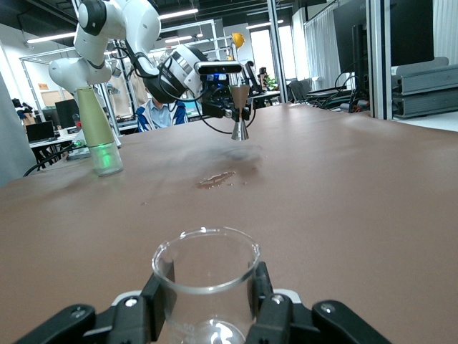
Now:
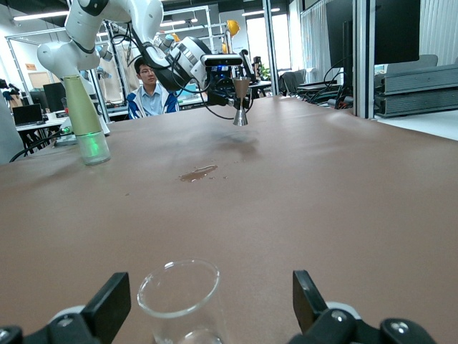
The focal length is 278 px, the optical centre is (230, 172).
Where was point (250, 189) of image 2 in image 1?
[273, 194]
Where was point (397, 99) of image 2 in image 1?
[415, 99]
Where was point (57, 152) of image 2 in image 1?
[70, 165]
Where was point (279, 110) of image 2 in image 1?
[290, 117]
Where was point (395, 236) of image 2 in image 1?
[445, 238]
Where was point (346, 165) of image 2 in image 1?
[373, 166]
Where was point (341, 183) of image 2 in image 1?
[371, 185]
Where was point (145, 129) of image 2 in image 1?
[156, 140]
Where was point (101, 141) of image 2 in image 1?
[113, 152]
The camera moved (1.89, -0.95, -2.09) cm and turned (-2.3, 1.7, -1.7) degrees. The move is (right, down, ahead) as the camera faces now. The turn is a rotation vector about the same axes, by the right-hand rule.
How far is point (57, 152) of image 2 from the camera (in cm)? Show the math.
In image 1: (70, 165)
Lens distortion: small
Without the rotation = (70, 165) rotated by (2.3, -1.7, 1.7) degrees = (59, 149)
Parallax in y = 149 - 152 = -3 px, too small to triangulate
Estimated depth: about 104.5 cm
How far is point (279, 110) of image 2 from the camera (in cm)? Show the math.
In image 1: (290, 117)
Lens distortion: small
Without the rotation = (290, 117) rotated by (2.3, -1.7, 1.7) degrees = (284, 107)
Parallax in x = 284 - 279 = 5 px, too small to triangulate
Estimated depth: about 118.4 cm
